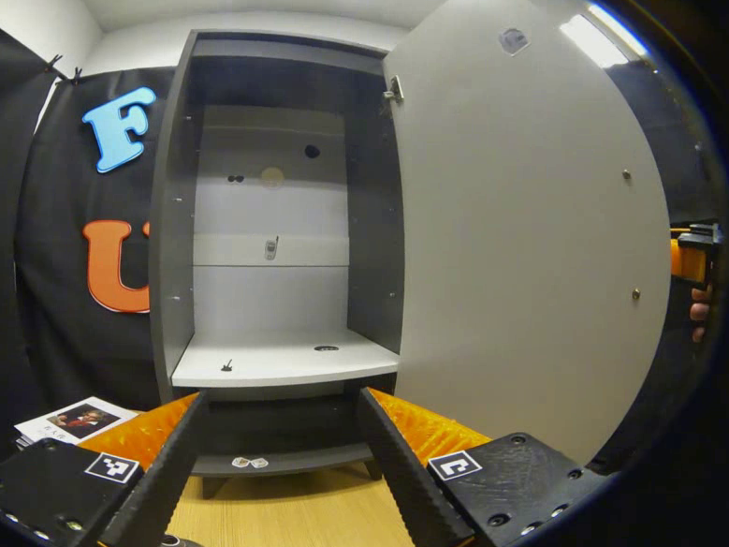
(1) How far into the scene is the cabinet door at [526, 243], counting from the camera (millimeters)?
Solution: around 265 millimeters
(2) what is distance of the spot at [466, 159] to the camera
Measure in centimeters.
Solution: around 32.3 centimeters
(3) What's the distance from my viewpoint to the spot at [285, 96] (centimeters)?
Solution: around 52.2 centimeters
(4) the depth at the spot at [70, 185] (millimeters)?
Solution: around 508 millimeters
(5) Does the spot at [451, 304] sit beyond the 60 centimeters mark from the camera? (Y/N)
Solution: N
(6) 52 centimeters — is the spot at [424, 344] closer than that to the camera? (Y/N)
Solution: Y
